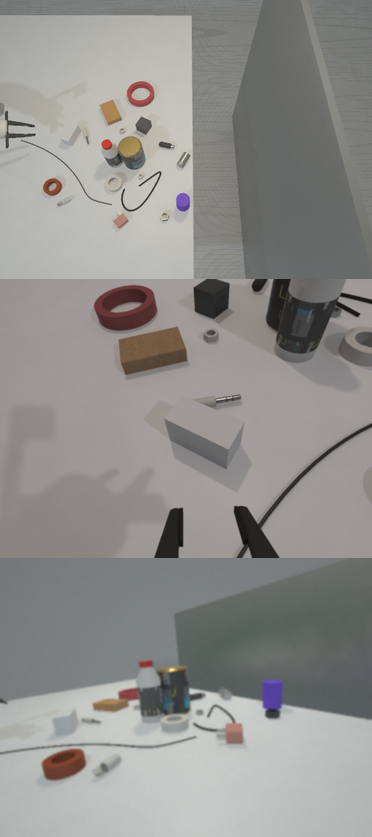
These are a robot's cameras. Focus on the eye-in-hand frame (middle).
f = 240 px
the plug seen at x=214, y=402 side relative to gripper (left/right) ... right
forward fingertip travel left to the nut seen at x=211, y=335 ... 25.9 centimeters
the bottle relative offset (hand frame) ... right: 12.1 centimeters, up: 10.4 centimeters, forward: 17.7 centimeters
the roll of tape seen at x=355, y=348 distance to camera ... 28.4 centimeters
shift to point the gripper at the box seen at x=152, y=351 ... left: 5.4 centimeters, up: 6.6 centimeters
